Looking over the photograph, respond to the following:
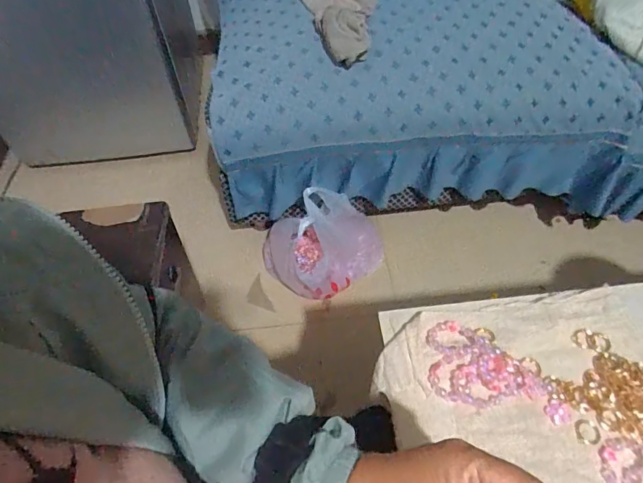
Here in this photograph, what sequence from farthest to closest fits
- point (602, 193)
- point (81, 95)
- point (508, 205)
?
point (81, 95), point (508, 205), point (602, 193)

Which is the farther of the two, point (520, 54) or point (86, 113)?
point (86, 113)

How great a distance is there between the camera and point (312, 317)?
109.7 centimetres

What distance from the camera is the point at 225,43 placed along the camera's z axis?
101.3 centimetres

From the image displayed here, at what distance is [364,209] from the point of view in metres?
1.114

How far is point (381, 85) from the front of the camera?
886 mm

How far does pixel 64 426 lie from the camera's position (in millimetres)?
205

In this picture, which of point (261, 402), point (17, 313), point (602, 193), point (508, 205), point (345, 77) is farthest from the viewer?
point (508, 205)

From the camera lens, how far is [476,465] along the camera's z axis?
25.8 centimetres

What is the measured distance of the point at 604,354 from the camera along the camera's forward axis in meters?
0.466

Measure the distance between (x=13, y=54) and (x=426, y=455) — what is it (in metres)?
1.770

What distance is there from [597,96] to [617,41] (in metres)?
0.187

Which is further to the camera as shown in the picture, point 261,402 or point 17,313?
point 261,402

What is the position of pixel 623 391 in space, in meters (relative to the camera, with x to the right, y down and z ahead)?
(0.306, 0.152, 0.441)

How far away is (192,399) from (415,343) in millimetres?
253

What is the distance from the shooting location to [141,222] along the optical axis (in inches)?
24.59

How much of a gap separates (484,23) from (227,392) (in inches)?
37.98

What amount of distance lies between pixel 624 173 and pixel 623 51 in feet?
0.867

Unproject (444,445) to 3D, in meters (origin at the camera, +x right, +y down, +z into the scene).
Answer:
(0.078, 0.129, 0.274)

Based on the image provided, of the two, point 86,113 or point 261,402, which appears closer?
point 261,402

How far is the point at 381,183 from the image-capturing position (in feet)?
3.354

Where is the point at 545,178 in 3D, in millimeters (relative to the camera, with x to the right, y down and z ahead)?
(538, -152, 1043)

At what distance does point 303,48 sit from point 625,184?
791 mm
